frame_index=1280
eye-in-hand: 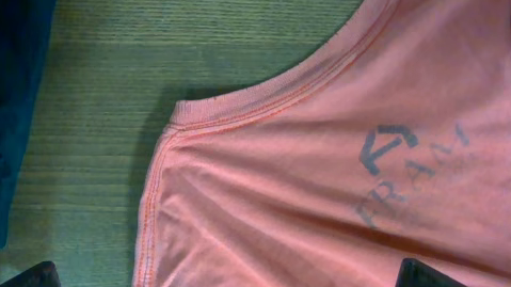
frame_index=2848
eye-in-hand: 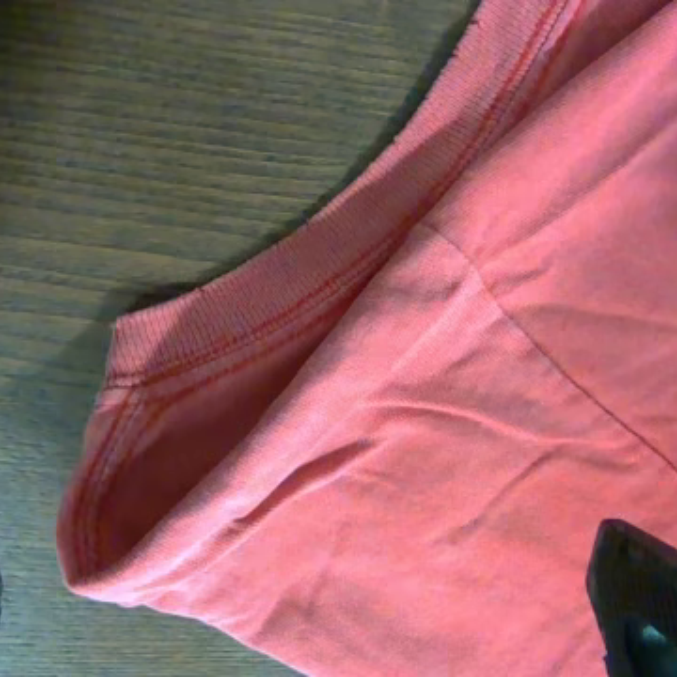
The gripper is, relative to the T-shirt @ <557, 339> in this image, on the left.
